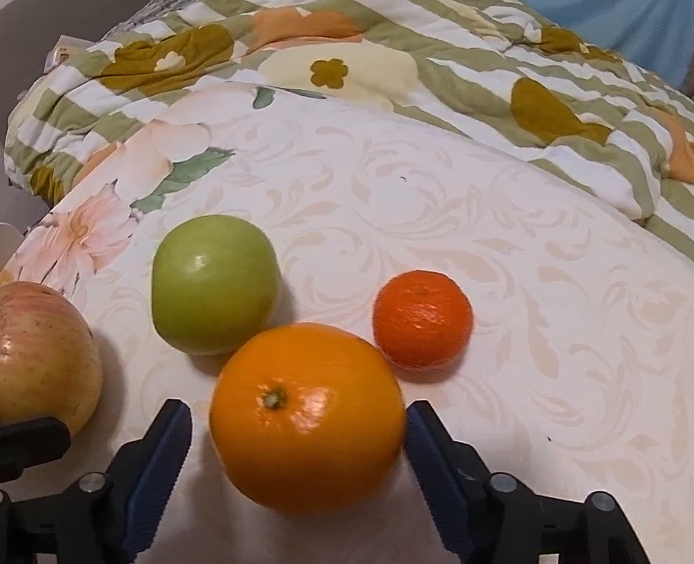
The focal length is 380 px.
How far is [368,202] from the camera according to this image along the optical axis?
7.26 inches

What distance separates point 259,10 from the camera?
0.731 metres

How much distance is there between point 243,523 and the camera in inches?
4.32

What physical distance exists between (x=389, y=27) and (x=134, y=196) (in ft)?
2.256

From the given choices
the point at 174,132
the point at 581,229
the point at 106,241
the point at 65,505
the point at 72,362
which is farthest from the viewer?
the point at 174,132

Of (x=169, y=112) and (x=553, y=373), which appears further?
(x=169, y=112)

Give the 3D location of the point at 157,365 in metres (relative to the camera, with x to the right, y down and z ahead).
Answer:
(-0.082, 0.036, 0.145)

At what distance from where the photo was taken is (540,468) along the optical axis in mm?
113

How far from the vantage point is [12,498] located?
0.108 m

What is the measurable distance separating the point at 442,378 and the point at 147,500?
0.352 feet

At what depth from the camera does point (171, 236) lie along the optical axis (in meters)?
0.123

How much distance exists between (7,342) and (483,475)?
0.153 meters

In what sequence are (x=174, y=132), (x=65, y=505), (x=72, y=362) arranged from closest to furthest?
(x=65, y=505)
(x=72, y=362)
(x=174, y=132)

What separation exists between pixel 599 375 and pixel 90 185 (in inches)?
12.73

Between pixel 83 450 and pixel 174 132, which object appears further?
pixel 174 132

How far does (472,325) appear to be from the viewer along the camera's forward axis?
0.125 m

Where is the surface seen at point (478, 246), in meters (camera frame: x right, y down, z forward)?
(0.061, -0.017, 0.165)

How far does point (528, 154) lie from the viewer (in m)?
0.428

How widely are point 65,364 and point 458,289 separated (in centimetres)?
14.2

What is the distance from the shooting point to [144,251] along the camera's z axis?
0.594 feet

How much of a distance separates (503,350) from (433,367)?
3.5cm

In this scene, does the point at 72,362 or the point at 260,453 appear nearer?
the point at 260,453

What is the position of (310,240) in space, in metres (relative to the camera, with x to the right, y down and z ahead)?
(-0.017, -0.020, 0.174)
